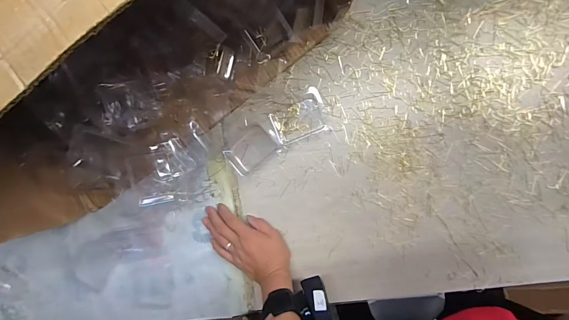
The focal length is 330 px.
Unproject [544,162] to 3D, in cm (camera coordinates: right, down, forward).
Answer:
(38.5, 0.4, 49.3)

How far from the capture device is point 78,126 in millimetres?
493

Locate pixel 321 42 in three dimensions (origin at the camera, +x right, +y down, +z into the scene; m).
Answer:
(0.060, -0.188, 0.534)

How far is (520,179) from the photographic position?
49.8 cm

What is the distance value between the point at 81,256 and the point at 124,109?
0.284 meters

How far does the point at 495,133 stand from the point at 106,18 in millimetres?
521

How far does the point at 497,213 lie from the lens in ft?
1.650

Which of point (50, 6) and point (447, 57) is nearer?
point (50, 6)

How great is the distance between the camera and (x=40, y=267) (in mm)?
602

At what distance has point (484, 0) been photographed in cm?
49.8

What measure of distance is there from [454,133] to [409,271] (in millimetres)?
226

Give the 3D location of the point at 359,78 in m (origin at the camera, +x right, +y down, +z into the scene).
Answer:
(0.119, -0.129, 0.527)

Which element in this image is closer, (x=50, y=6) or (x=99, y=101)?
(x=50, y=6)

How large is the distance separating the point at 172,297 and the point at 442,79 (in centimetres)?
56.7

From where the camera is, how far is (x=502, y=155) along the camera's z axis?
1.641 feet

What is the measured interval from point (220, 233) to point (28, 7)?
0.395m

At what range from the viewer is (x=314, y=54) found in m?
0.536

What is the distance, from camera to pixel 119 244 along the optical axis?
572 mm

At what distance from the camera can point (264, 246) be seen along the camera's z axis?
20.22 inches

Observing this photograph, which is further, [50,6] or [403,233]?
[403,233]

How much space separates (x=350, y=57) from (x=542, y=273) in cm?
43.4
